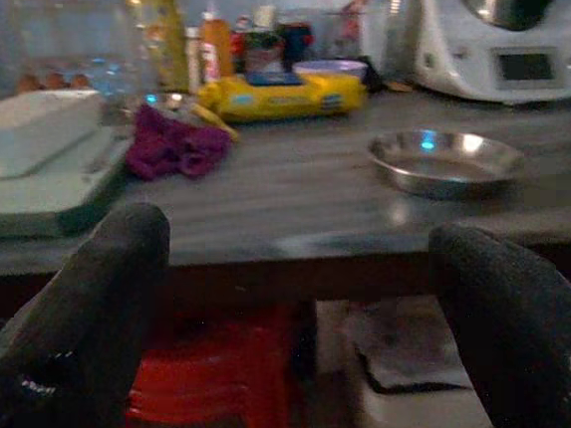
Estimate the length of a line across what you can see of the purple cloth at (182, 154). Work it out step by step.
Actual size ≈ 10.3 cm
Edges: (135, 138), (215, 165)
Size in the image = √((215 − 135)² + (165 − 138)²) = 84 px
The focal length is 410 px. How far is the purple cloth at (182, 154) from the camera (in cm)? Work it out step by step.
Distance = focal length × actual size ÷ size in the image = 410 × 10.3 ÷ 84 = 50.3 cm
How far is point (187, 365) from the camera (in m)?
0.55
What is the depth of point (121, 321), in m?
0.07
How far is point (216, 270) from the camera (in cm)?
32.5
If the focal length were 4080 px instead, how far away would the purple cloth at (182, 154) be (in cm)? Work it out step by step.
Distance = focal length × actual size ÷ size in the image = 4080 × 10.3 ÷ 84 = 500.3 cm
